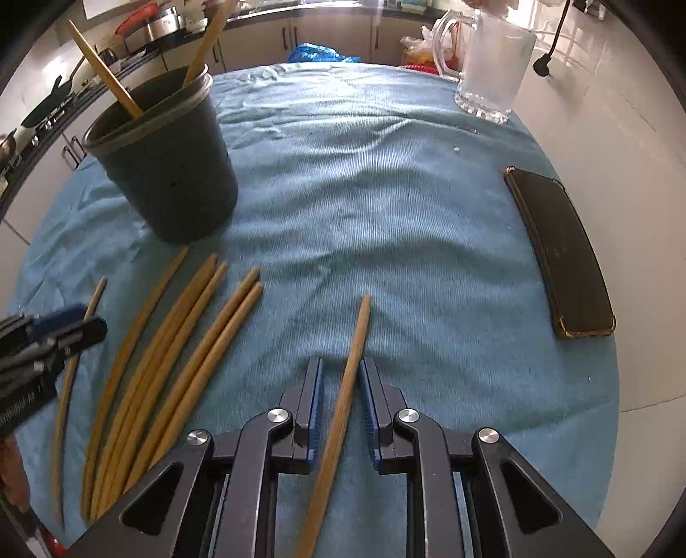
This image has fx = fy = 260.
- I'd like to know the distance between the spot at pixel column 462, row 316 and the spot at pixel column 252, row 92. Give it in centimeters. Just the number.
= 35.2
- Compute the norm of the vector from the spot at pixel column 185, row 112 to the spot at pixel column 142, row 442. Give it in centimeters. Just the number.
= 17.9
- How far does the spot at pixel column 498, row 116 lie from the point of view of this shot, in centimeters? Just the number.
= 23.2
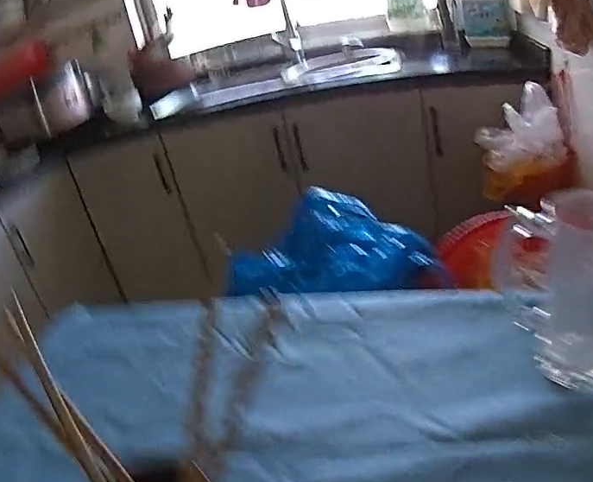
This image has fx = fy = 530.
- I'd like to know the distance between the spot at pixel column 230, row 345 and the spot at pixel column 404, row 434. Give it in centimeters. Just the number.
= 21.9
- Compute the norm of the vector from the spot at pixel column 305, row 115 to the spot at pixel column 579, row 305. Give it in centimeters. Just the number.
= 111.7
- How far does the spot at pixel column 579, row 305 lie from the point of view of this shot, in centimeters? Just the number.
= 36.7
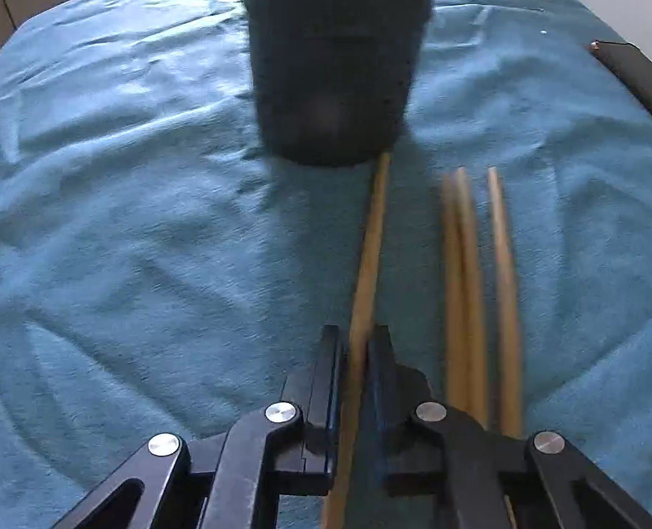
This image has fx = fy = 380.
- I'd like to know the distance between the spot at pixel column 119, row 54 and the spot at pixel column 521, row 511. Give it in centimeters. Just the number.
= 33.2
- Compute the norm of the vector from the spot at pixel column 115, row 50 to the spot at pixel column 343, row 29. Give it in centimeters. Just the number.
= 22.9
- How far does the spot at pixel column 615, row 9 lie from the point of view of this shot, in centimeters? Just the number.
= 34.2
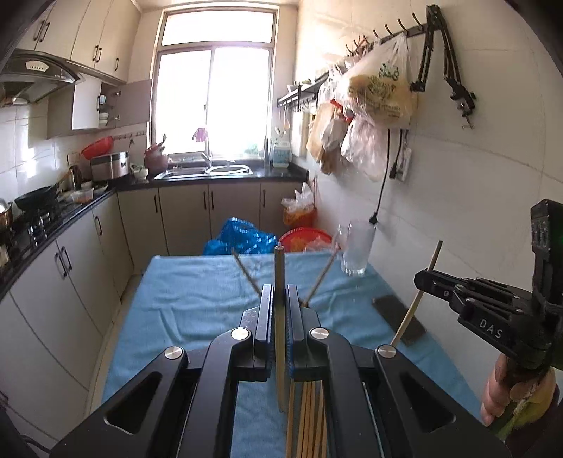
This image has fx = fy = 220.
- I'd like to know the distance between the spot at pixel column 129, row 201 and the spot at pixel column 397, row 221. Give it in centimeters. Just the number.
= 163.9
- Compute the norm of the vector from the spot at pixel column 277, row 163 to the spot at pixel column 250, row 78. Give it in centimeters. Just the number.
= 89.7
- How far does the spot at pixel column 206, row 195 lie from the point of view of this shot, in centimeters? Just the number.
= 142.3
